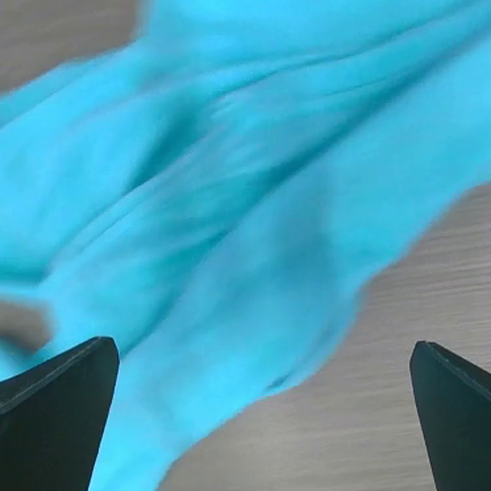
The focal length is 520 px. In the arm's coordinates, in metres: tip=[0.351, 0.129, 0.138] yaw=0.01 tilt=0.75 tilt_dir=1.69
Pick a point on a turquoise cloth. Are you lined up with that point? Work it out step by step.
Turquoise cloth: at (195, 192)
Spot straight below the gripper: (286, 295)
Offset right in the image ≈ -0.046 m
Offset up in the image ≈ 0.051 m
Image right, in the arm's axes = (cos(yaw), sin(yaw)) = (cos(0.01), sin(0.01)) = (1.000, 0.010)
Image up, in the arm's axes = (-sin(yaw), cos(yaw)) = (-0.010, 1.000)
Move = offset right × image right + offset up × image up = -0.046 × (1.000, 0.010) + 0.051 × (-0.010, 1.000) = (-0.047, 0.051) m
Goal = tip + move = (0.351, 0.129) + (-0.047, 0.051) = (0.304, 0.180) m
Distance to move = √((-0.047)² + 0.051²) = 0.069 m
Lined up (within 0.02 m)? 0.069 ≥ 0.02, so no
